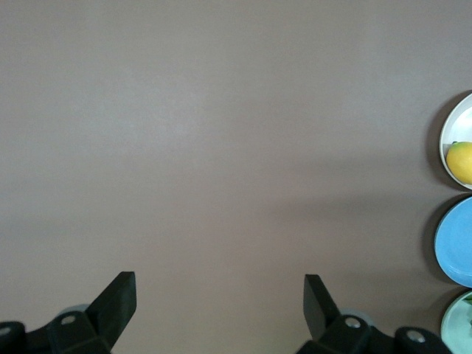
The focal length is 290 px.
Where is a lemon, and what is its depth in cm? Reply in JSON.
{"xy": [459, 155], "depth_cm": 52.0}
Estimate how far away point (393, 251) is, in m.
0.576
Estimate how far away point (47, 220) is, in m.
0.584
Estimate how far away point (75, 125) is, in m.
0.557
